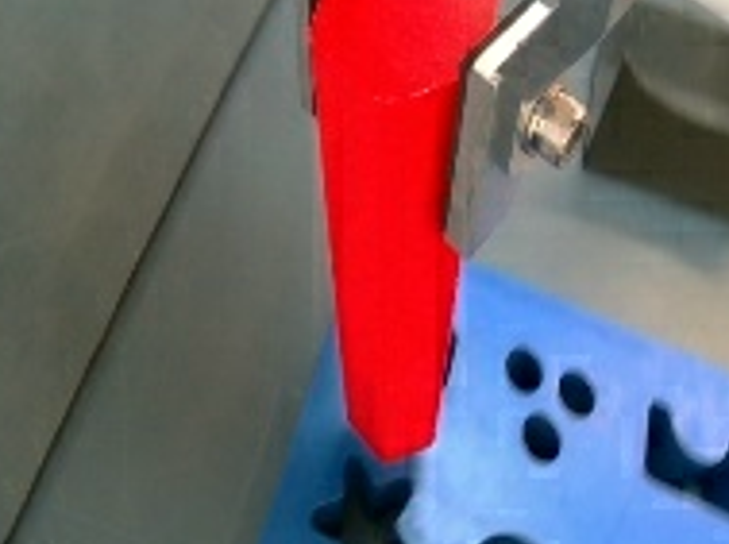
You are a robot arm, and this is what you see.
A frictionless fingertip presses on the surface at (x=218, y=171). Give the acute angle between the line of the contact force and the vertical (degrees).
0°
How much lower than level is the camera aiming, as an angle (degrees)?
58°
